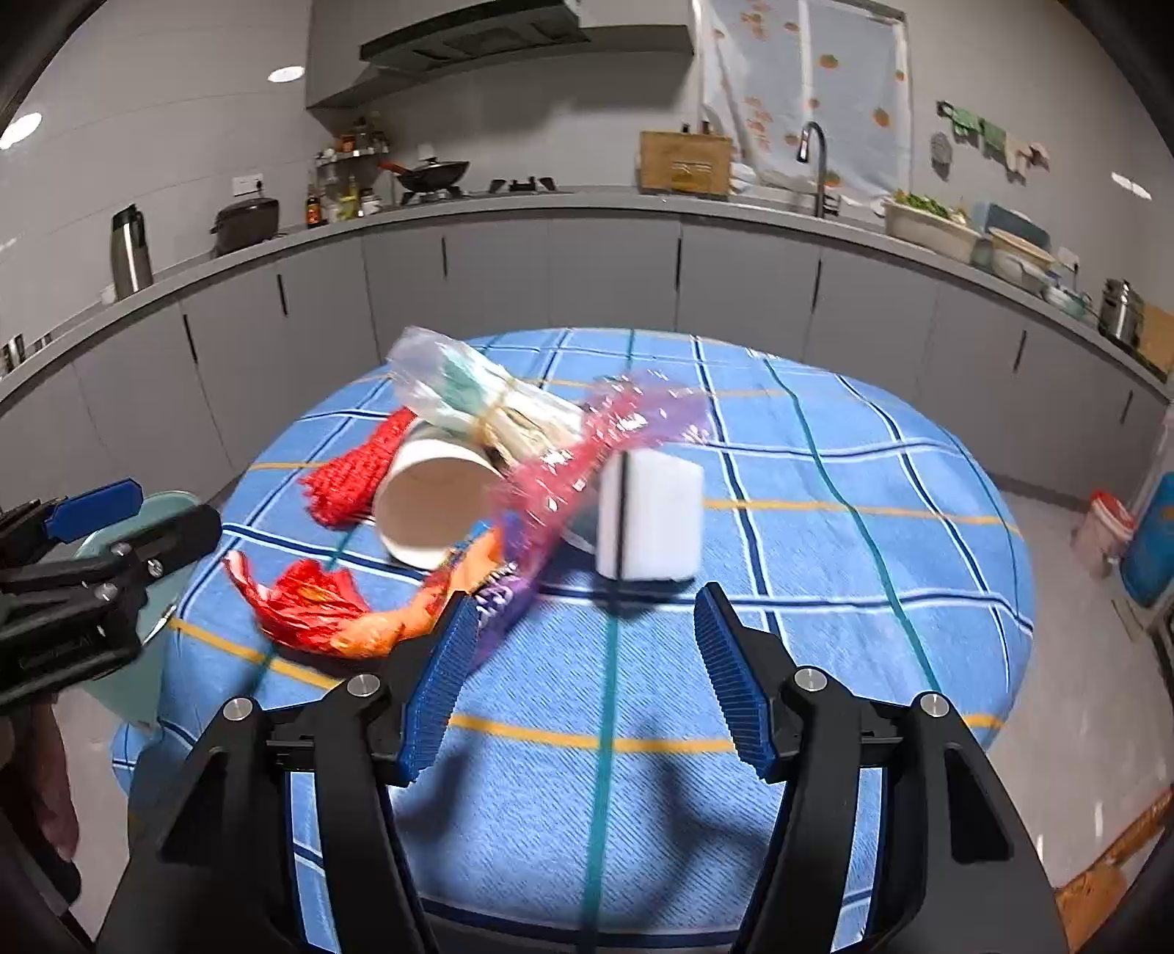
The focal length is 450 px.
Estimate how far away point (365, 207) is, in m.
1.526
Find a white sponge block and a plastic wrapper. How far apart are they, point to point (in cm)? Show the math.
White sponge block: pixel (666, 488), depth ≈ 20.2 cm
Plastic wrapper: pixel (446, 379), depth ≈ 21.4 cm
Offset in the image plane ≈ 11.8 cm
Depth offset = 21.4 - 20.2 = 1.2 cm
Total distance = √(offset in the image plane² + depth offset²) = √(11.8² + 1.2²) = 11.9 cm
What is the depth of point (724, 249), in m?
1.189
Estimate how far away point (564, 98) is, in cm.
143.4
